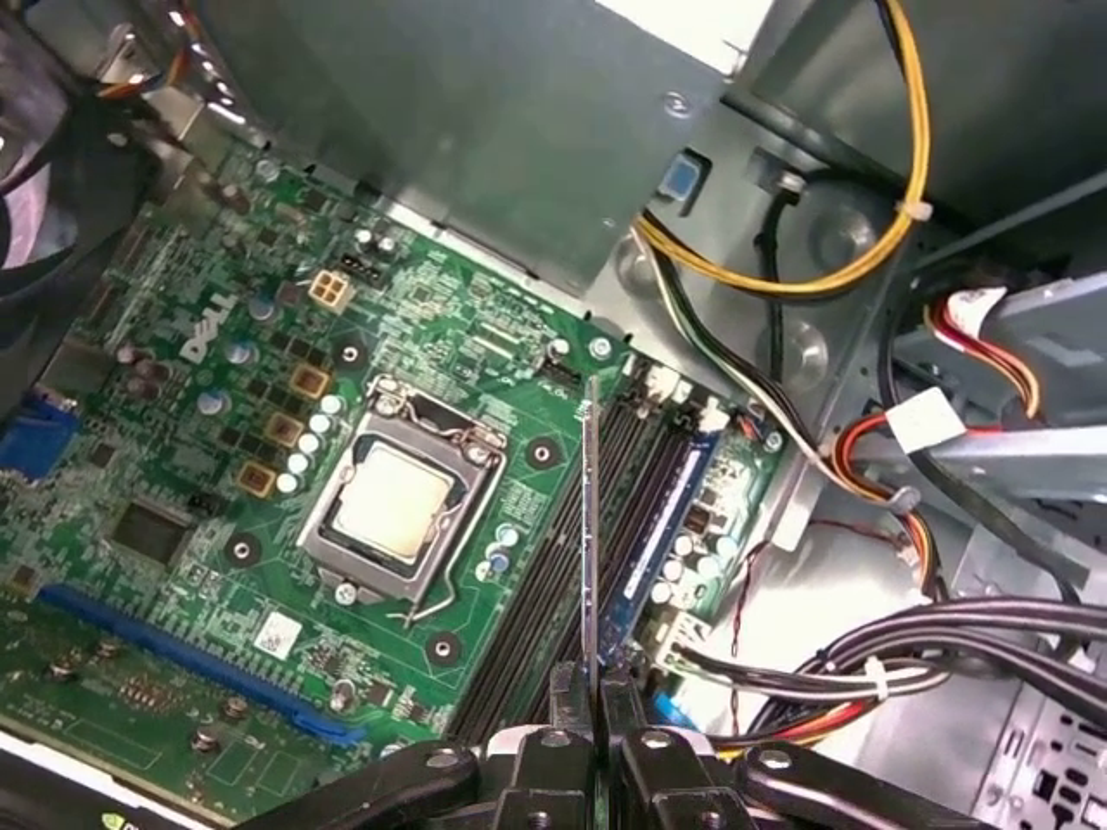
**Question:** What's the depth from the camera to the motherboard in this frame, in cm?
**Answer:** 22.6 centimeters

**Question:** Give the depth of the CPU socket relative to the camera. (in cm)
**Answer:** 23.2 centimeters

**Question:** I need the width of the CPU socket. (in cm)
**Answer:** 5.0 centimeters

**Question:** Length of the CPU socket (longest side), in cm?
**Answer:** 7.2 centimeters

